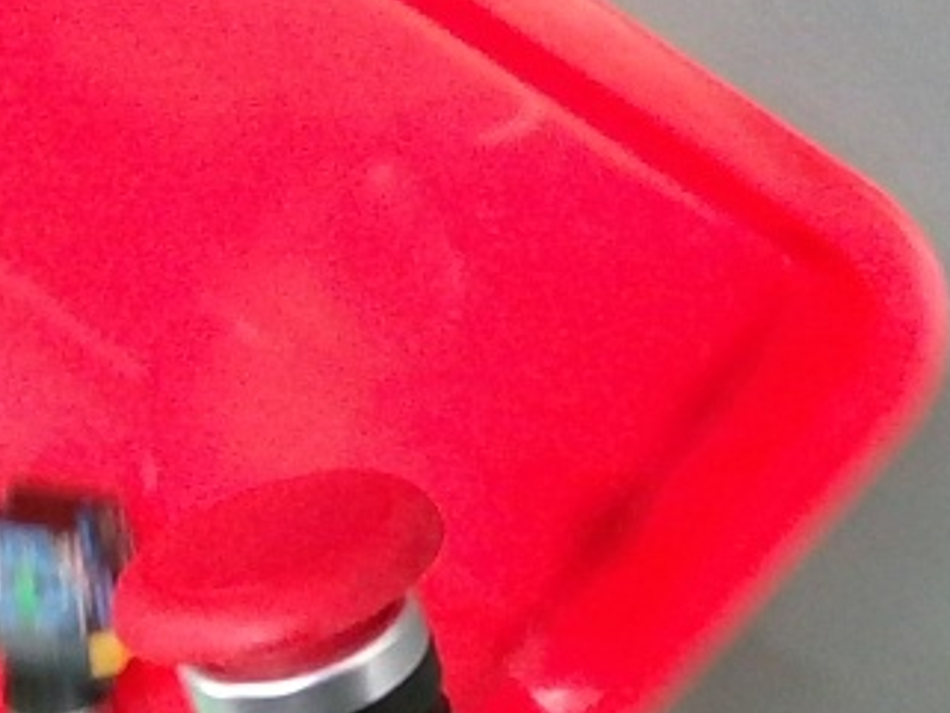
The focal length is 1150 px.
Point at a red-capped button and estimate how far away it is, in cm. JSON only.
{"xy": [276, 578], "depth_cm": 12.5}
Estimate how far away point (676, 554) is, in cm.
27.8
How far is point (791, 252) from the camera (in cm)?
25.2
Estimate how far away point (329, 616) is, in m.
0.123
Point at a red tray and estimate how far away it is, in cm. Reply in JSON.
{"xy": [116, 140], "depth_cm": 26.6}
